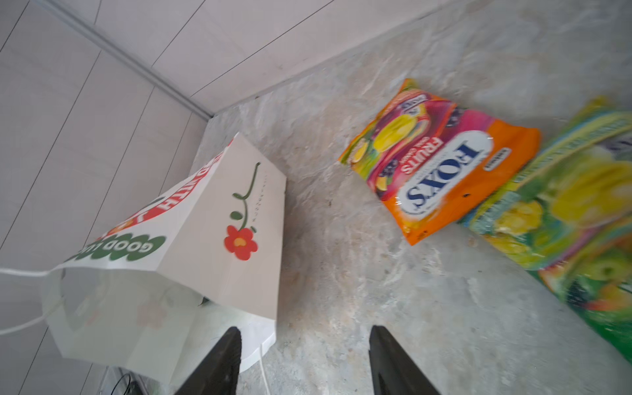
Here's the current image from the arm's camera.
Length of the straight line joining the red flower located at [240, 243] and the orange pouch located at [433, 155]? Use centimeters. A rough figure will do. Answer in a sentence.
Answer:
It comes to 22 cm.
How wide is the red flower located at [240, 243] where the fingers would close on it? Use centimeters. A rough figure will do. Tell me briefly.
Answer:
4 cm
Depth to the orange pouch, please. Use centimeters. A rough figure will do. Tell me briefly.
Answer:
Somewhere near 23 cm.
